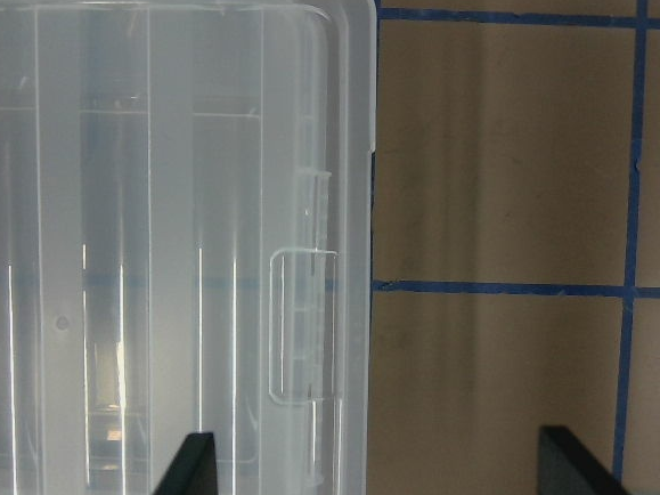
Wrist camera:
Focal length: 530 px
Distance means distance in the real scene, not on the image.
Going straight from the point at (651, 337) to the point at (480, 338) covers 0.157m.
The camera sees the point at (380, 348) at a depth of 0.478m.
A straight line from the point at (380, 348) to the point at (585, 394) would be 0.193m long.
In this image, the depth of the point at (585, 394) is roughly 0.482m.
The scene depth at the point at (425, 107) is 0.467m.
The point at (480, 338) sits 0.479m from the camera.
